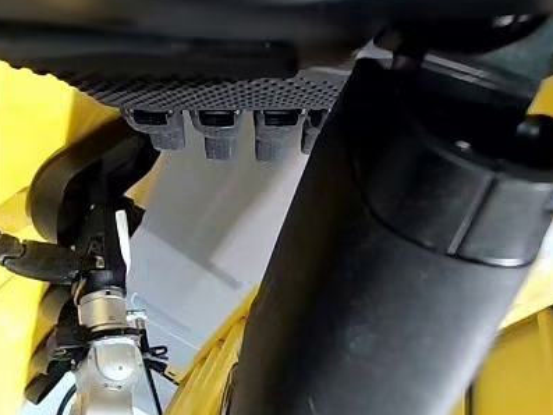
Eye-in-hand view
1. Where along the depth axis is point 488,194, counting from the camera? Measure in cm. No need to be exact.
Approximately 6 cm.
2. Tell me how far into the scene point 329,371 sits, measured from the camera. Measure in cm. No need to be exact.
Approximately 7 cm.
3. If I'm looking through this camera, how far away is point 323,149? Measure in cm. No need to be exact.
Approximately 7 cm.
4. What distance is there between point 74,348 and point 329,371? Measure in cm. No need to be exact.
Approximately 40 cm.
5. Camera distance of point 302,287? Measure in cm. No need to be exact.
Approximately 7 cm.
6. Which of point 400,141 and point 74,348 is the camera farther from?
Point 74,348.
